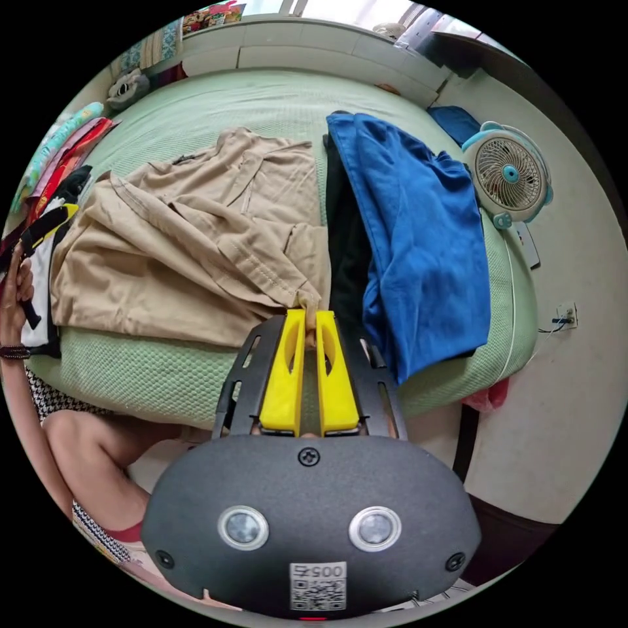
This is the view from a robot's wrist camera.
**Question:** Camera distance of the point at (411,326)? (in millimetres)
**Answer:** 126 mm

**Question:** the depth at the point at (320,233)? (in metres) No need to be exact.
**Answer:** 0.19 m

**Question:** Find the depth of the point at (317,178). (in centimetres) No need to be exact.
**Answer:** 22 cm

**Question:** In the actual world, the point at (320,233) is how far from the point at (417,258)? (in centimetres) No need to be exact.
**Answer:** 10 cm

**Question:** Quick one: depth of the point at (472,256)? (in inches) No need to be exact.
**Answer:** 7 in

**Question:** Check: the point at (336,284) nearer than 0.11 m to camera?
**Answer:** no

